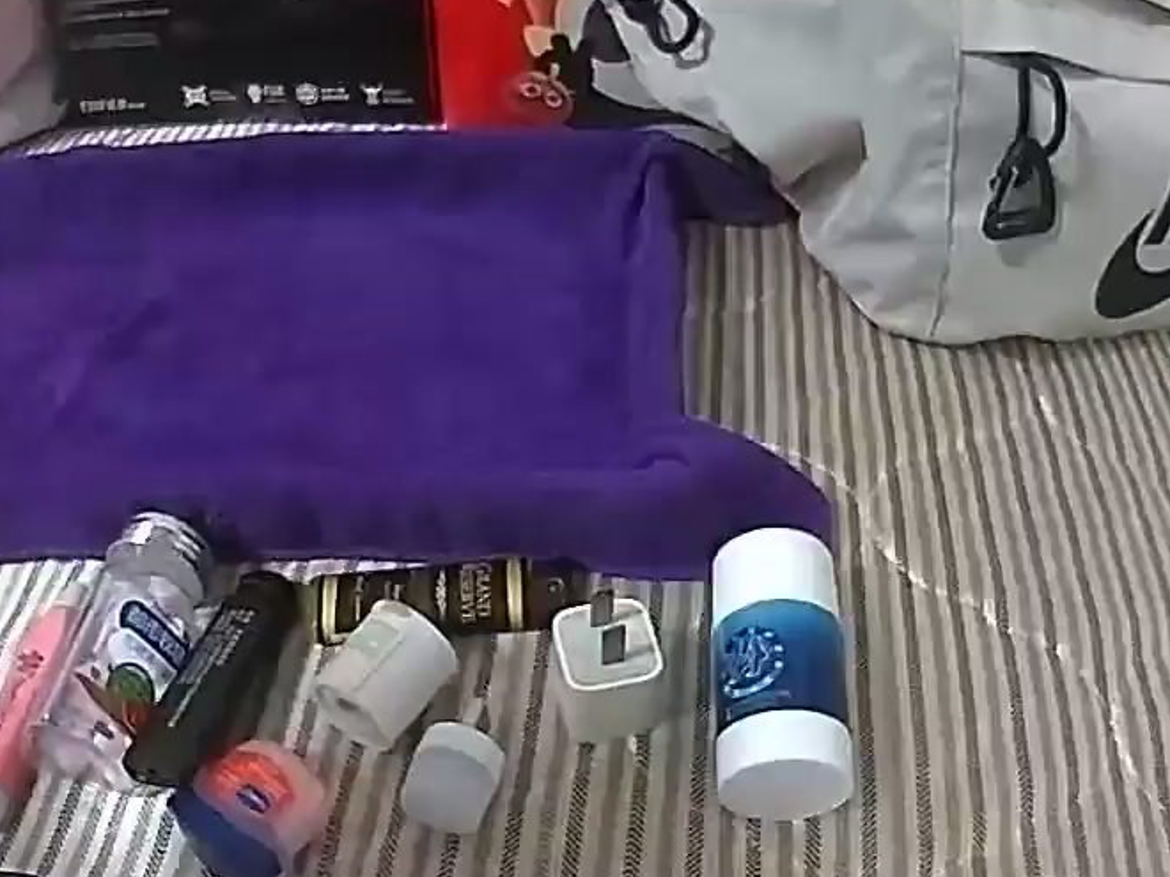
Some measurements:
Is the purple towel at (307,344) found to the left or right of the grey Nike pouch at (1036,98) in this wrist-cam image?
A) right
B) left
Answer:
B
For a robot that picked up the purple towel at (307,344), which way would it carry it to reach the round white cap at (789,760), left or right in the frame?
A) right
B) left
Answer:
A
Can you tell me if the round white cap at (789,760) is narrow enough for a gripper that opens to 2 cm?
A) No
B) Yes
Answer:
A
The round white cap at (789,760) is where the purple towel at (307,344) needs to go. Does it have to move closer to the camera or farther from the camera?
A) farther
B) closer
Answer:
B
